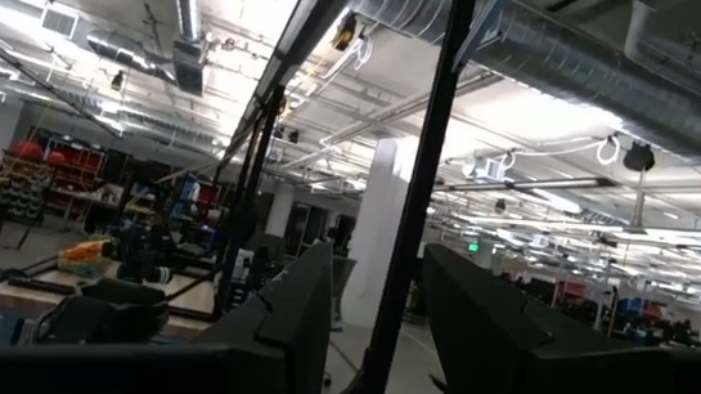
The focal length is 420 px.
Prompt: What's the depth to the spot at (x=89, y=97) (m)? Format: JSON
Response: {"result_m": 5.12}

Prompt: Of the spot at (x=396, y=86) and the spot at (x=551, y=25), is the latter farther from the camera? Format: JSON
Response: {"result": false}

Prompt: Please verify whether the lens is less than 0.1 m from the spot at (x=470, y=335). Format: JSON
Response: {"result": true}

Prompt: Based on this photo, what's the distance between the spot at (x=396, y=86) and the spot at (x=551, y=25) (m)? Format: JSON
Response: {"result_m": 1.89}

